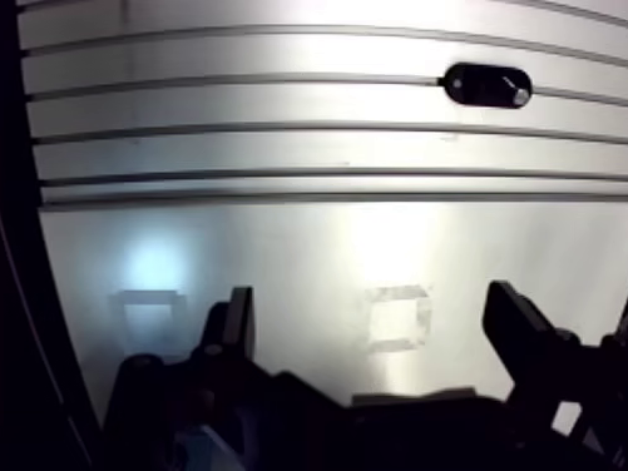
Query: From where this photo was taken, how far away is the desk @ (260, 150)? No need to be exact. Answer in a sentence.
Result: Along the camera's viewing axis, the desk @ (260, 150) is 49 centimetres out.
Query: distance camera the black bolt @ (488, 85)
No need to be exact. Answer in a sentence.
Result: The distance from the camera to the black bolt @ (488, 85) is 47 centimetres.
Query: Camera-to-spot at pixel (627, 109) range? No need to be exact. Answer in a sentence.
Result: In this image, the depth of the spot at pixel (627, 109) is roughly 50 centimetres.
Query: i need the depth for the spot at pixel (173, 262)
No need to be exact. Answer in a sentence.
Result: The distance between the lens and the spot at pixel (173, 262) is 52 centimetres.
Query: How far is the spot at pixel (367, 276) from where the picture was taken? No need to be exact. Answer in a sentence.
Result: From the lens, the spot at pixel (367, 276) is about 55 centimetres away.
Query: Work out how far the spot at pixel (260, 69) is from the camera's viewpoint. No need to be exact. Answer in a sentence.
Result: Looking through the camera, the spot at pixel (260, 69) is about 46 centimetres away.
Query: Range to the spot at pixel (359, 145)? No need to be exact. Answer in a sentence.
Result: The camera sees the spot at pixel (359, 145) at a depth of 50 centimetres.
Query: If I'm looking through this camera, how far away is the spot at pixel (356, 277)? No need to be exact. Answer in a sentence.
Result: The depth of the spot at pixel (356, 277) is 55 centimetres.
